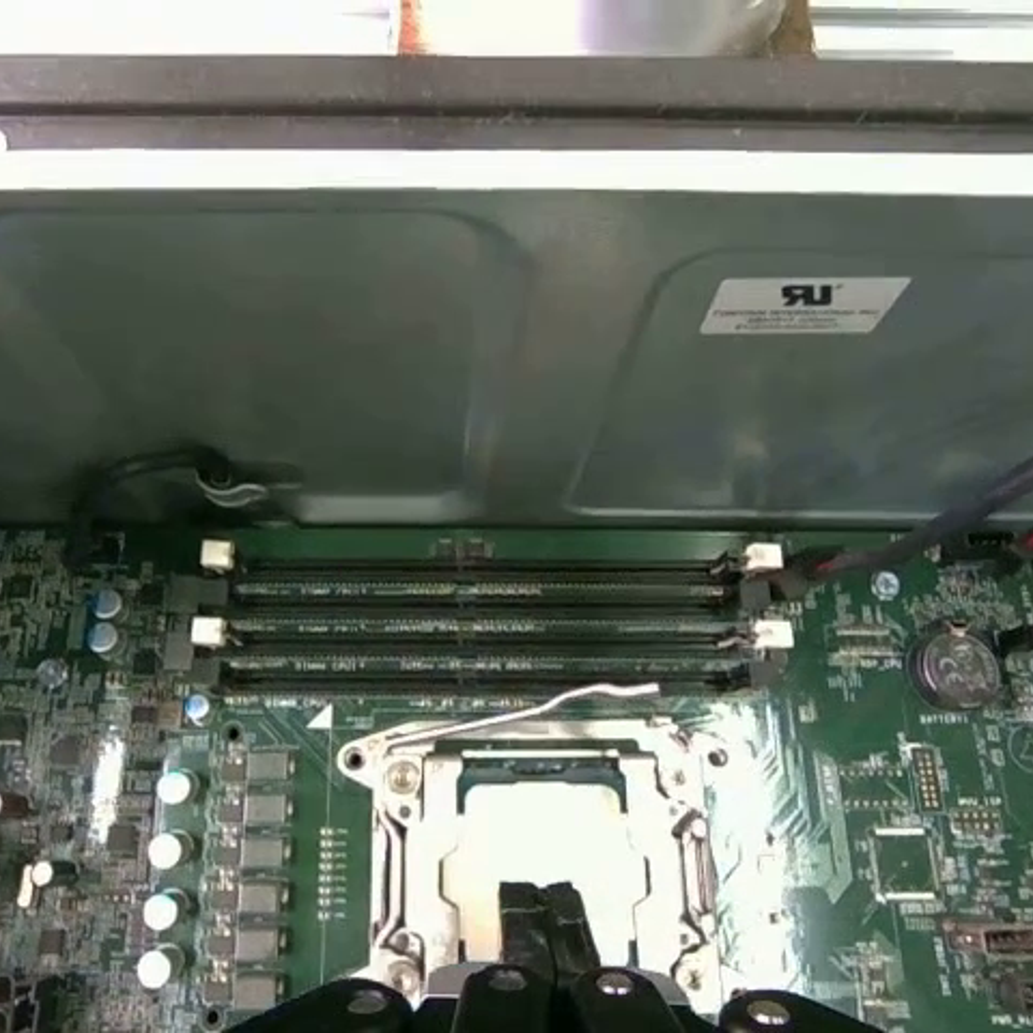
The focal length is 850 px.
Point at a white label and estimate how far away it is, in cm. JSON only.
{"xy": [750, 306], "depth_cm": 14.1}
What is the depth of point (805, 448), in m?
0.196
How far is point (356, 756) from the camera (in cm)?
22.1
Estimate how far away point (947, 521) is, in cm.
17.9
